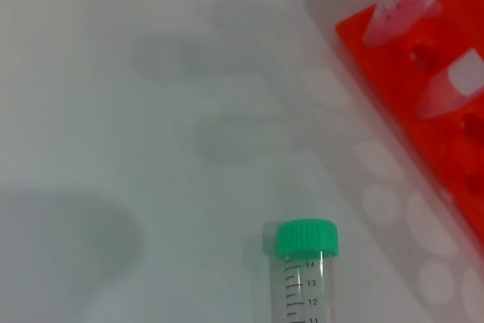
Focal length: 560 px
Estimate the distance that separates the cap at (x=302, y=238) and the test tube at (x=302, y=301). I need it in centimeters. 2.3 cm
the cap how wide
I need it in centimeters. 1.3 cm
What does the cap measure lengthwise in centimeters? 2.0 cm
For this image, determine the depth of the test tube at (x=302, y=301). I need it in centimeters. 19.4 cm
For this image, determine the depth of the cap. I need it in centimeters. 18.9 cm
